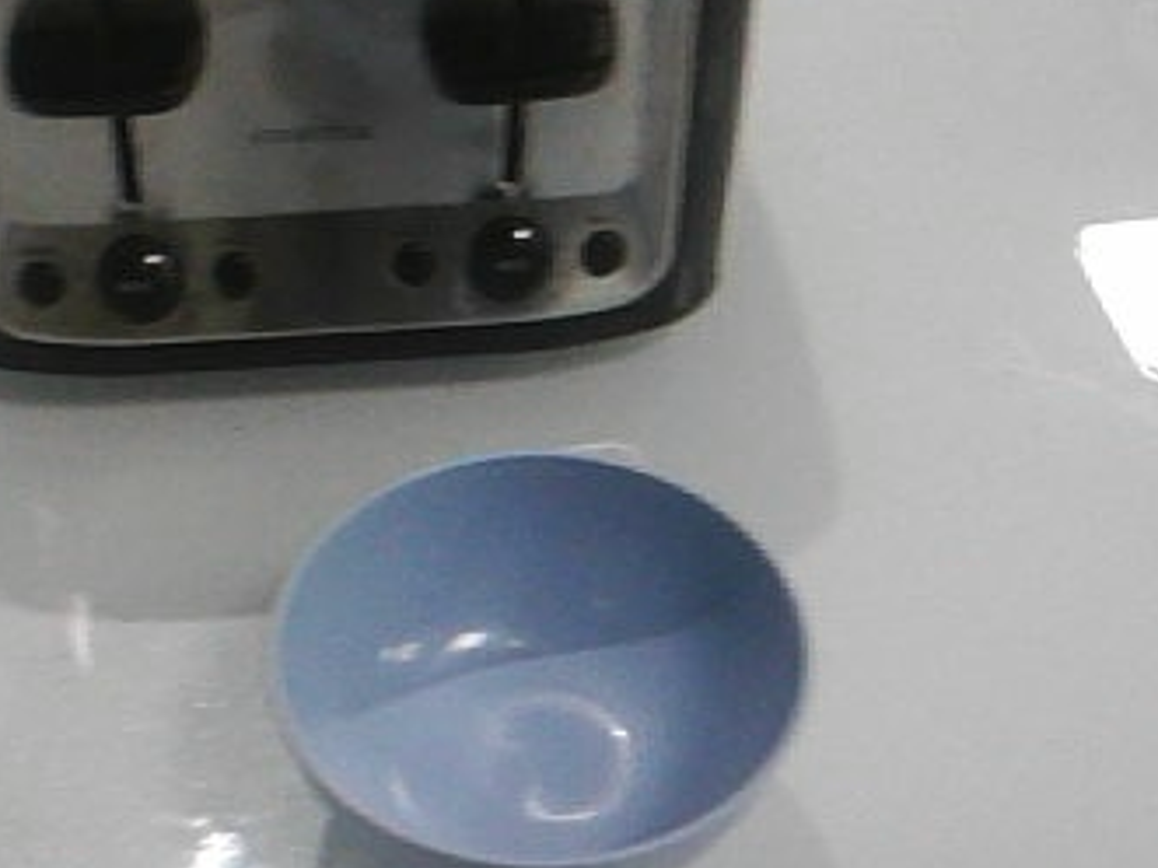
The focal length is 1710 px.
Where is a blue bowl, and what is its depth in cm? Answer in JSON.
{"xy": [537, 652], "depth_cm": 48.0}
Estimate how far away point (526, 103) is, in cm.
48.8
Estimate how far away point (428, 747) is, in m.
0.461
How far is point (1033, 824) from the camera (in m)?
0.453
